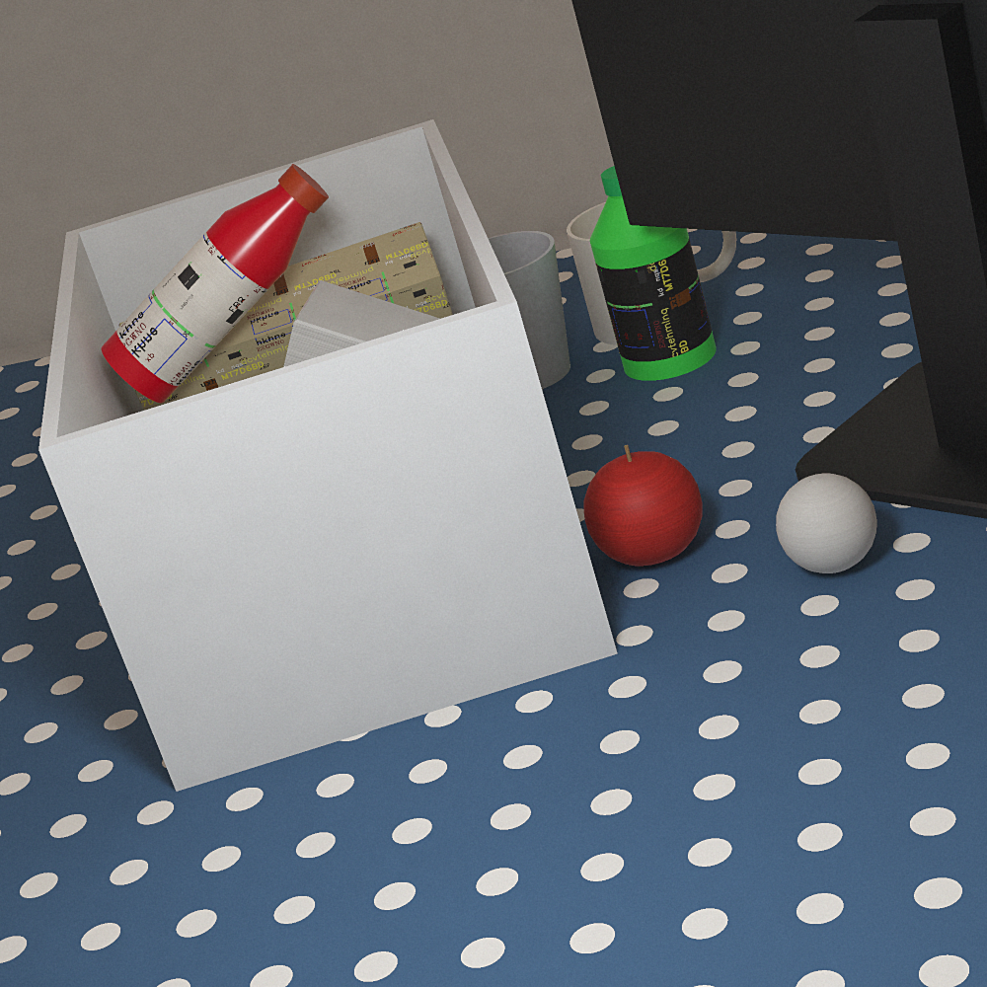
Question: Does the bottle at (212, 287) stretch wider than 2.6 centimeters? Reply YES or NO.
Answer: YES

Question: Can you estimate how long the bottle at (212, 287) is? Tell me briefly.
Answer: Roughly 17 centimeters at its longest.

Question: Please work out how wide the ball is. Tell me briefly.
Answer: 6 centimeters or so.

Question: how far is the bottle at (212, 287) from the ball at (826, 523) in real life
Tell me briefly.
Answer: ~40 centimeters

